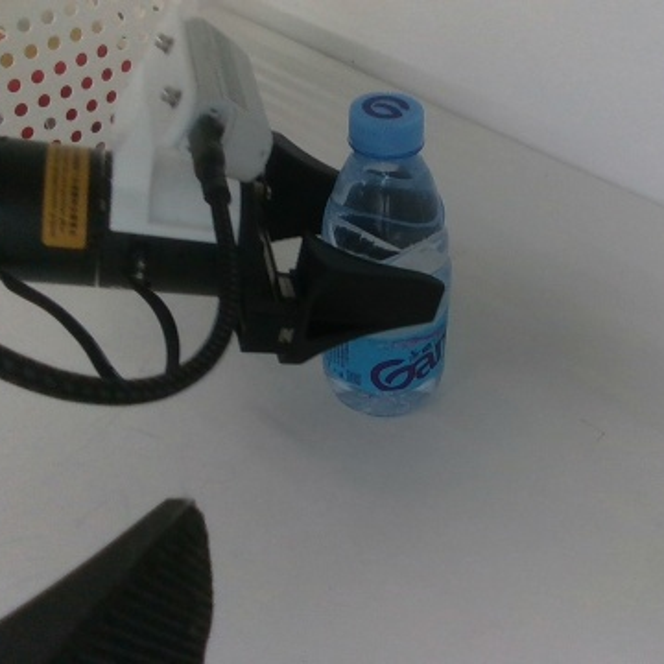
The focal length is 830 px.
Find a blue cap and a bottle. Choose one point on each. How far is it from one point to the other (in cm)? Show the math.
Blue cap: at (384, 111), depth ≈ 34.1 cm
Bottle: at (384, 211), depth ≈ 35.6 cm
Gap across the image ≈ 3.8 cm
Depth gap = 35.6 - 34.1 = 1.5 cm
Distance = sqrt(gap across the image^2 + depth gap^2) = sqrt(3.8^2 + 1.5^2) = 4.1 cm
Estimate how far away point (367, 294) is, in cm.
35.3
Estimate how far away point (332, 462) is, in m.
0.422
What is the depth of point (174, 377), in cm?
31.4
